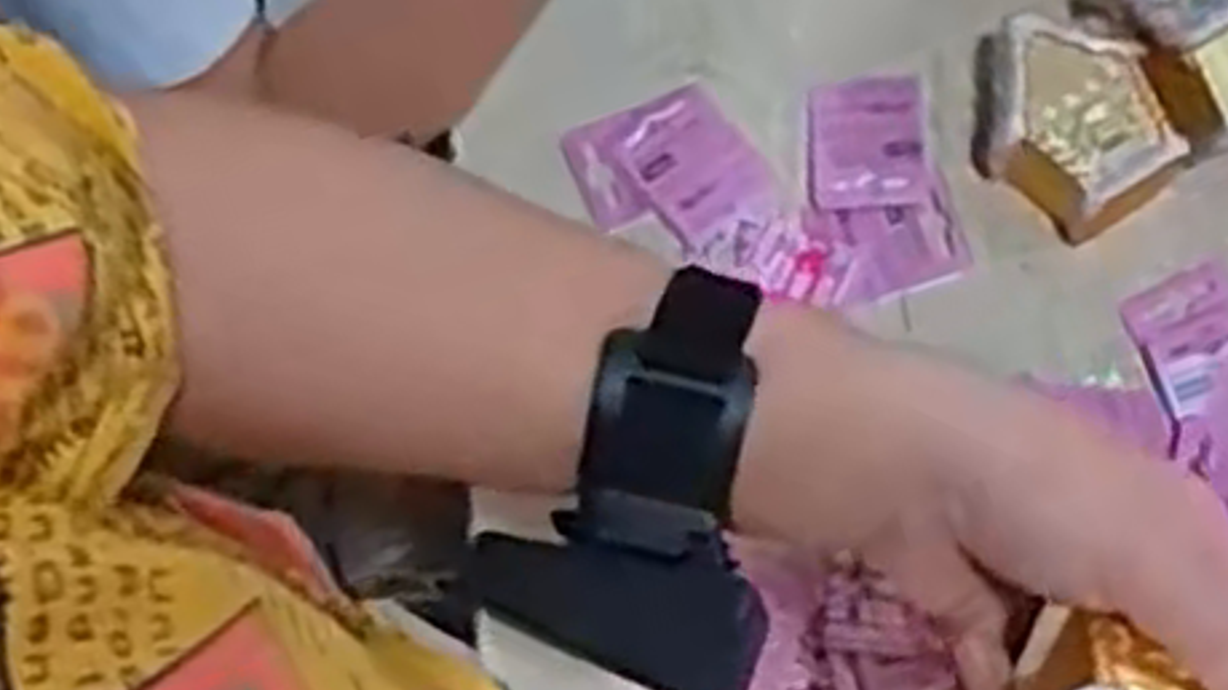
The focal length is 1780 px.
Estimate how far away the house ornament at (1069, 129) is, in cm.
69.9
